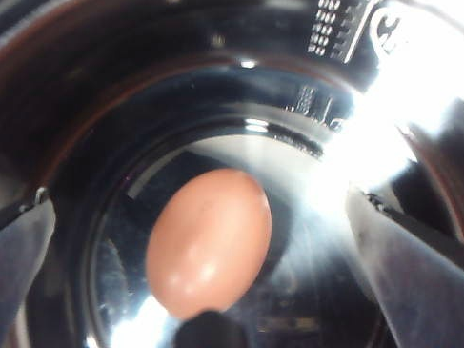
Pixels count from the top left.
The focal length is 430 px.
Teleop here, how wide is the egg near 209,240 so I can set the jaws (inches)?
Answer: 1.6
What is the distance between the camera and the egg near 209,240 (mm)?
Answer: 148
